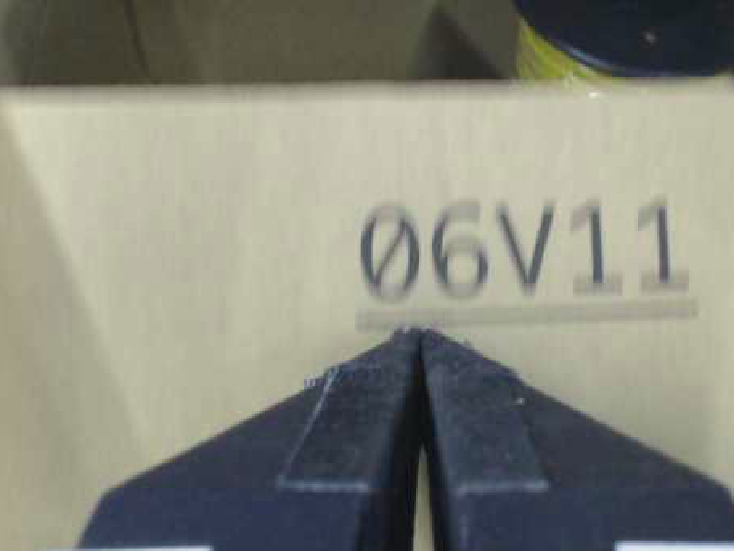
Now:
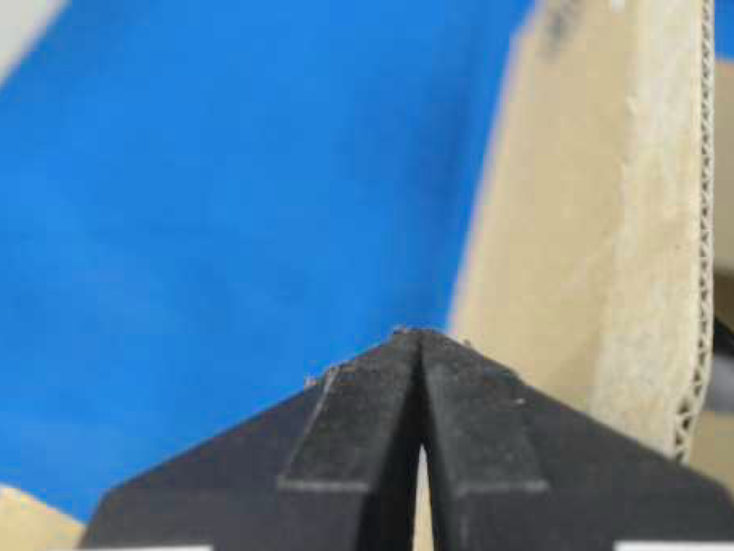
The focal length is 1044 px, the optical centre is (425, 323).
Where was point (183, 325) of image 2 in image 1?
out of view
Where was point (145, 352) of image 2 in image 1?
out of view
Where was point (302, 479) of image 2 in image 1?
on the gripper
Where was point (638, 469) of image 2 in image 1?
on the gripper
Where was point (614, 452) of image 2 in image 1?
on the gripper
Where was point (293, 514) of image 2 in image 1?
on the gripper
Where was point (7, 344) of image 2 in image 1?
out of view
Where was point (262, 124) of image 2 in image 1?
out of view
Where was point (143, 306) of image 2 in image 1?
out of view
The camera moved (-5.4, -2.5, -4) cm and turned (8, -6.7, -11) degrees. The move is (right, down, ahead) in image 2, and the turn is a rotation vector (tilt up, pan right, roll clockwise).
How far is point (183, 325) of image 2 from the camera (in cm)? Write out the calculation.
In image 1: out of view, so can't triangulate
Depth by eye ≈ 40.0 cm
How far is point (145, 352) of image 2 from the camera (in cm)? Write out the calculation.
In image 1: out of view, so can't triangulate
Depth by eye ≈ 38.9 cm
